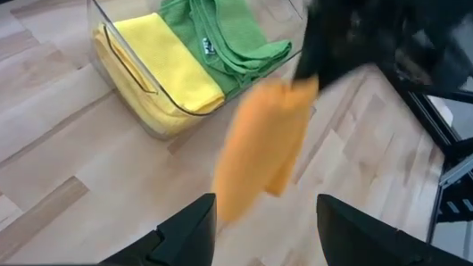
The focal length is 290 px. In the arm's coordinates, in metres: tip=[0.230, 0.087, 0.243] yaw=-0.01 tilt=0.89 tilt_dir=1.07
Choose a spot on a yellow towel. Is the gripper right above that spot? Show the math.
Yellow towel: pixel (171, 67)
Going straight down, the gripper lands at: (133, 253)
Offset right in the picture ≈ 0.005 m
Offset up in the picture ≈ 0.211 m
Picture right, in the arm's axes = (cos(yaw), sin(yaw)) = (cos(-0.01), sin(-0.01)) = (1.000, -0.010)
Picture up, in the arm's axes = (-sin(yaw), cos(yaw)) = (0.010, 1.000)
Move = offset right * picture right + offset up * picture up = 0.005 * (1.000, -0.010) + 0.211 * (0.010, 1.000) = (0.007, 0.211) m
Target = tip + move = (0.230, 0.087) + (0.007, 0.211) = (0.237, 0.298) m
Length of the move = sqrt(0.007^2 + 0.211^2) = 0.211 m
Lined up (within 0.02 m)? 0.211 >= 0.02, so no
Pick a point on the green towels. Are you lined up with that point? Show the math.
Green towels: pixel (230, 37)
Going straight down, the gripper lands at: (133, 253)
Offset right in the picture ≈ 0.074 m
Offset up in the picture ≈ 0.278 m
Picture right, in the arm's axes = (cos(yaw), sin(yaw)) = (cos(-0.01), sin(-0.01)) = (1.000, -0.010)
Picture up, in the arm's axes = (-sin(yaw), cos(yaw)) = (0.010, 1.000)
Move = offset right * picture right + offset up * picture up = 0.074 * (1.000, -0.010) + 0.278 * (0.010, 1.000) = (0.077, 0.277) m
Target = tip + move = (0.230, 0.087) + (0.077, 0.277) = (0.307, 0.364) m
Length of the move = sqrt(0.077^2 + 0.277^2) = 0.288 m
Lined up (within 0.02 m)? 0.288 >= 0.02, so no
